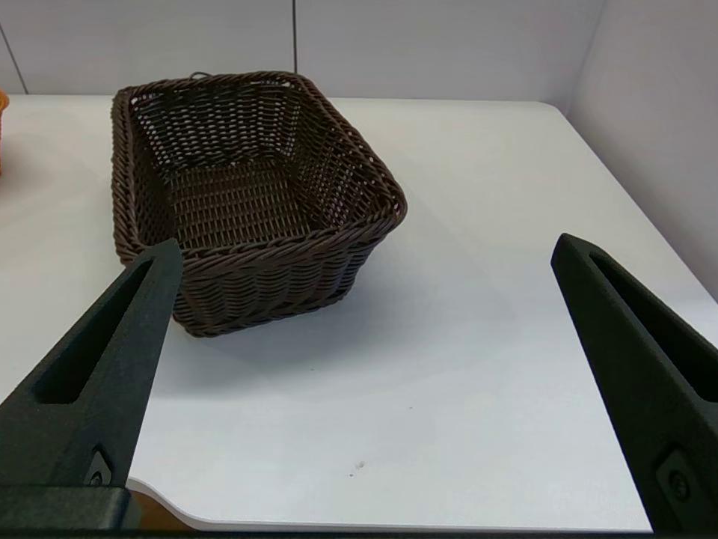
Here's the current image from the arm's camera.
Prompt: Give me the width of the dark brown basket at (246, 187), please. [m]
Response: Around 0.203 meters, I'd say.

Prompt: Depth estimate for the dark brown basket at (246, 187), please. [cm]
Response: Approximately 51.6 centimeters.

